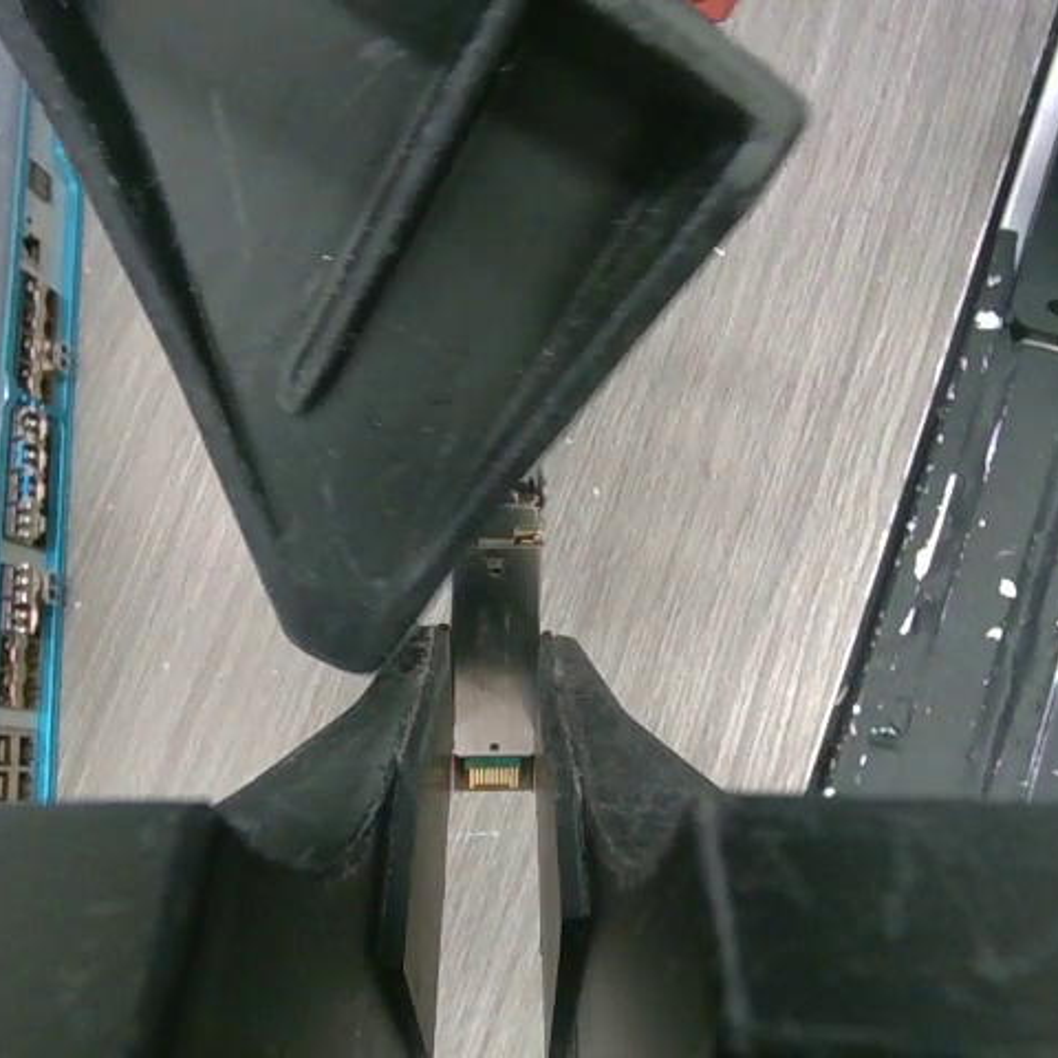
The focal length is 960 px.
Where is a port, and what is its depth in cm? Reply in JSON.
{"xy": [27, 468], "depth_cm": 39.5}
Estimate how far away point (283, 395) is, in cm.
9.4
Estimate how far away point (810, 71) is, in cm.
39.4
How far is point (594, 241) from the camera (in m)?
0.09
